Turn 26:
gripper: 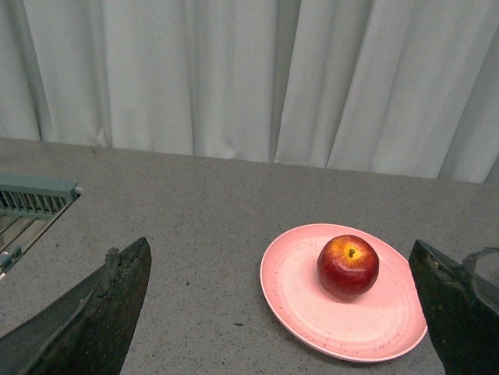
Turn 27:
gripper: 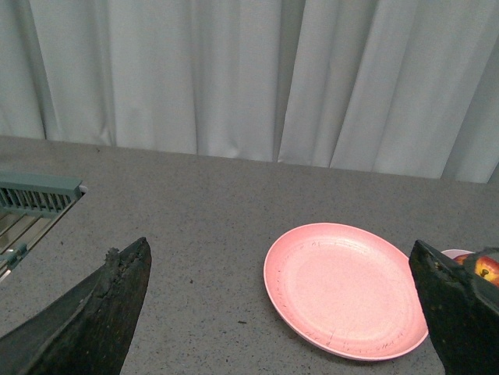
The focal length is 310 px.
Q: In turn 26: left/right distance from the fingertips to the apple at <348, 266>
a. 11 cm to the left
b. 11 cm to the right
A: b.
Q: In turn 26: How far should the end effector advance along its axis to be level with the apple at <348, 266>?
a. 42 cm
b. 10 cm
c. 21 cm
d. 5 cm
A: c.
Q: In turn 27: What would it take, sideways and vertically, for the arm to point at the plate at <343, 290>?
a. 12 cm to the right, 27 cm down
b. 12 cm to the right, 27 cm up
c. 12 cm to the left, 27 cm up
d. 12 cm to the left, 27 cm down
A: a.
